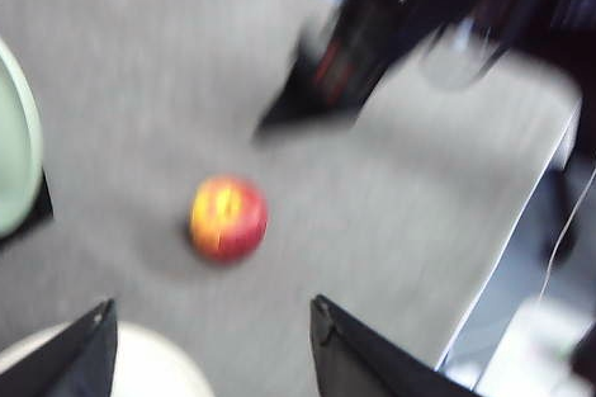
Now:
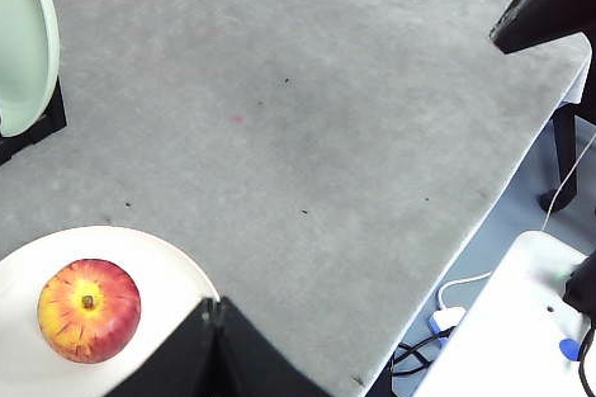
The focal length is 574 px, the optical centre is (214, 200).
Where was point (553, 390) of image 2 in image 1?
out of view
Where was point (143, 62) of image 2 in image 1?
[130, 148]
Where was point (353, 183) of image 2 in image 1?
[345, 262]
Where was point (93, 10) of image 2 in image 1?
[79, 98]
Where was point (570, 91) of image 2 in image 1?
[557, 154]
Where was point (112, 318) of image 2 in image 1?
out of view
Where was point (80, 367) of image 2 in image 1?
out of view
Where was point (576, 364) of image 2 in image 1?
out of view
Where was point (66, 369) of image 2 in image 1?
out of view
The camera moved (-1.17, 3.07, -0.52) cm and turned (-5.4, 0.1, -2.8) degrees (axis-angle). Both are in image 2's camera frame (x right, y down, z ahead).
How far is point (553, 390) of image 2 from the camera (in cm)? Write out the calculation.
Match in image 1: out of view, so can't triangulate
Estimated depth ≈ 46.5 cm
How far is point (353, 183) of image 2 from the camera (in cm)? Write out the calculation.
Match in image 1: (345, 262)
Lens distortion: small
With the camera's turn undone = (345, 262) rotated by (5.4, -0.1, 2.8) degrees = (341, 214)
Parallax in y = 214 - 183 = 31 px
Pixels from centre = 214 - 200 = 14 px
Depth = (focal length * move down - pixels from centre * move ahead) / parallax = (574 * 3.07 - 14 * (-0.52)) / 31 = (1762.18 - (-7.28)) / 31 = 1769.46 / 31 = 57.1 cm
